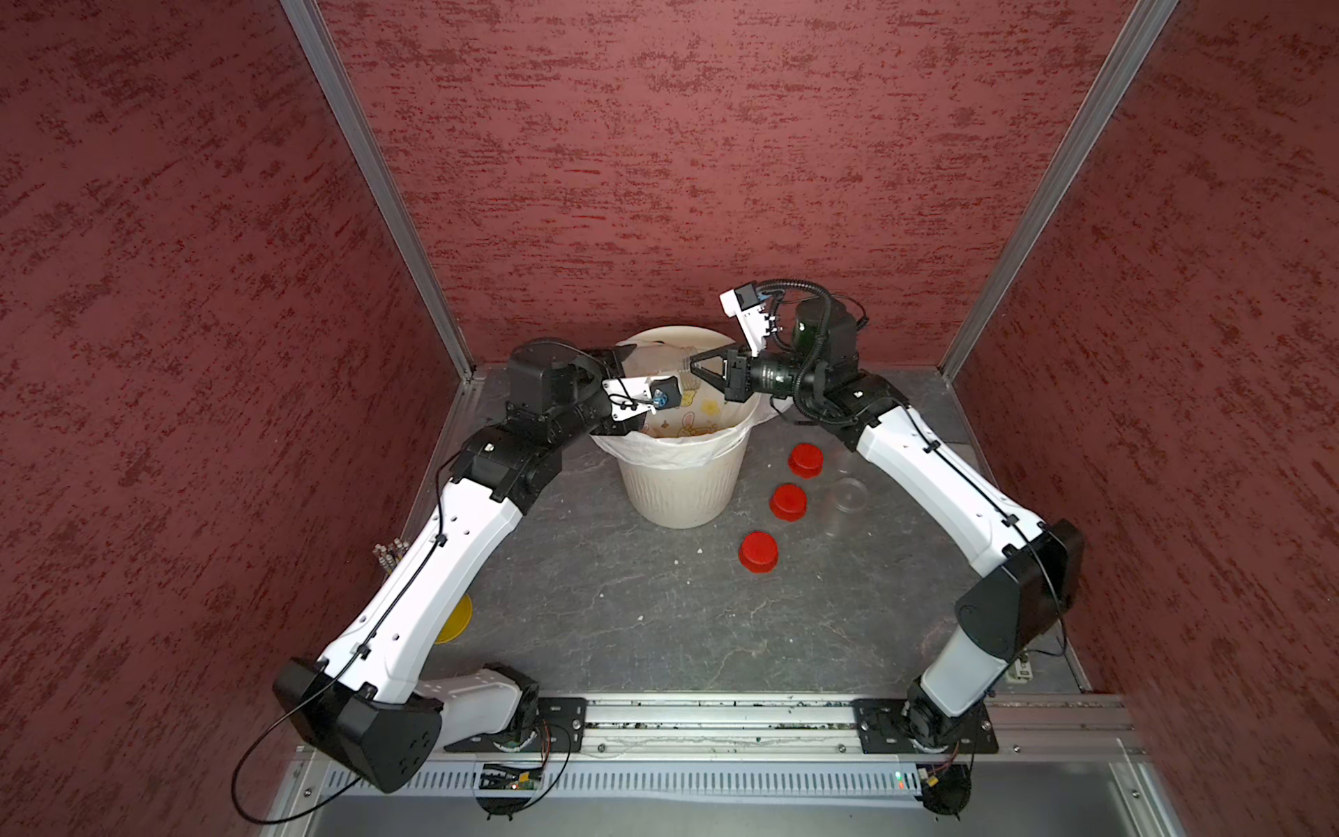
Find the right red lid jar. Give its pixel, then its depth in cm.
(829, 502), 100.7 cm
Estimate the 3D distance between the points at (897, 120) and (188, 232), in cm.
98.5
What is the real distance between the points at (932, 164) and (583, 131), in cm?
60.6
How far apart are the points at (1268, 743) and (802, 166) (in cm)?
98.8
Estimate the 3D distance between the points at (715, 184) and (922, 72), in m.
0.357
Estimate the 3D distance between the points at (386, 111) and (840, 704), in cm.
120.1
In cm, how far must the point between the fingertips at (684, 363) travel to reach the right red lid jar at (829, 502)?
48.5
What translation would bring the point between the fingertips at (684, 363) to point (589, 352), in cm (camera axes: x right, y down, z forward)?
-11.8, -0.6, -7.7
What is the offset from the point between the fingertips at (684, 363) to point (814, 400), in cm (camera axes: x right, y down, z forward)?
15.2, 5.5, -11.6
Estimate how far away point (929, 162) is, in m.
0.886
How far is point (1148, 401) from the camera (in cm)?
73.4
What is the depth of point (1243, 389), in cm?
61.1
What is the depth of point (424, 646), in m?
0.423
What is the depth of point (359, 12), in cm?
72.6
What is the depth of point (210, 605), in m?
0.598
